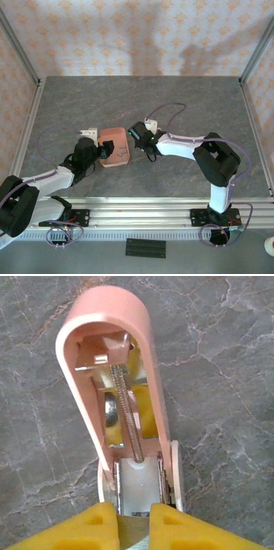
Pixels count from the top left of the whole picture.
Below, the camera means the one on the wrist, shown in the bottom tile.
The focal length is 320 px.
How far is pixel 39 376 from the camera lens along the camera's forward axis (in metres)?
0.142

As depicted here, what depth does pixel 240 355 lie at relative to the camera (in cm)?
12.7

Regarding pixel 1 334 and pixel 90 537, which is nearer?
pixel 90 537

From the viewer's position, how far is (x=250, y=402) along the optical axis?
0.124m

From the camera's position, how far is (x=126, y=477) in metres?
0.106

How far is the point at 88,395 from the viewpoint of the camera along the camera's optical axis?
84 mm

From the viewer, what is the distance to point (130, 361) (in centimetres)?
8.0

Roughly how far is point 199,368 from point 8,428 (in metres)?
0.088

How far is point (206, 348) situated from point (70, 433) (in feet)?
0.223

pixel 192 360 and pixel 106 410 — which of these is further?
pixel 192 360

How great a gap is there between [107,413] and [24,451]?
6.4 cm

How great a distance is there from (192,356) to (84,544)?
87 millimetres

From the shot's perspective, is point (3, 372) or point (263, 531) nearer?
point (263, 531)

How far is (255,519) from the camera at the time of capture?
0.118 metres

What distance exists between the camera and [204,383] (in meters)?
0.128

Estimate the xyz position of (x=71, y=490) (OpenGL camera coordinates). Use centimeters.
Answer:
(-2.7, -3.2, -13.2)

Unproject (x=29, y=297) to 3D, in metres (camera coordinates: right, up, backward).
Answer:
(-0.052, 0.055, -0.148)
